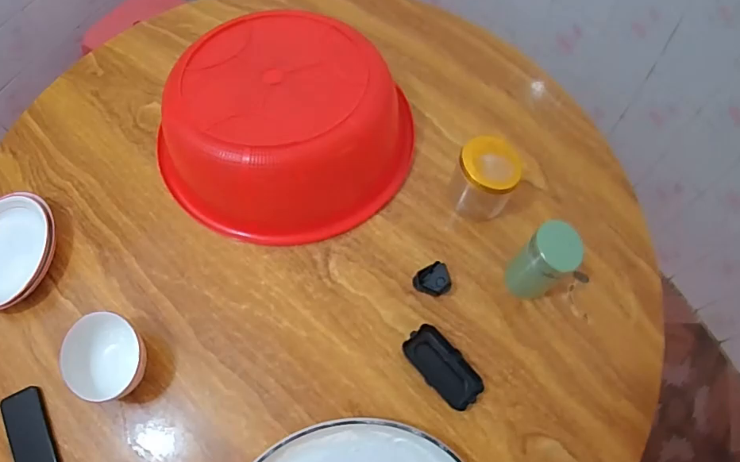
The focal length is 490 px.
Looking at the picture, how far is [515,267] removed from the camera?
62.2 centimetres

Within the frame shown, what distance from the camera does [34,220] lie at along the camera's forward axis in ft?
2.02

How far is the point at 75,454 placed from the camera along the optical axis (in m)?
0.52

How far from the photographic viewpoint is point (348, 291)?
0.64 m

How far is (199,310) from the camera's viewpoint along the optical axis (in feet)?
2.02

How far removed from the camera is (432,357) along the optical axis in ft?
1.99

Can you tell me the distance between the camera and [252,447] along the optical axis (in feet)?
1.80

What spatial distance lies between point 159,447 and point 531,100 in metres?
0.81

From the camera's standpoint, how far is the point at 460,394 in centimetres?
57.6

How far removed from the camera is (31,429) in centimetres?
52.3

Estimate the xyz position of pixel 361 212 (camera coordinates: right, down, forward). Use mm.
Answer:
(-11, -26, 683)

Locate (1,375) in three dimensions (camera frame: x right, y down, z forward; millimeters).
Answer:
(-544, 198, 553)

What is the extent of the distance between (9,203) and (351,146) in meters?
0.55

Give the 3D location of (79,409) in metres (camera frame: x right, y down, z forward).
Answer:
(-0.389, 0.233, 0.543)

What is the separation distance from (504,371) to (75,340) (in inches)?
22.00

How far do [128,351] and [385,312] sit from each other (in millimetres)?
328
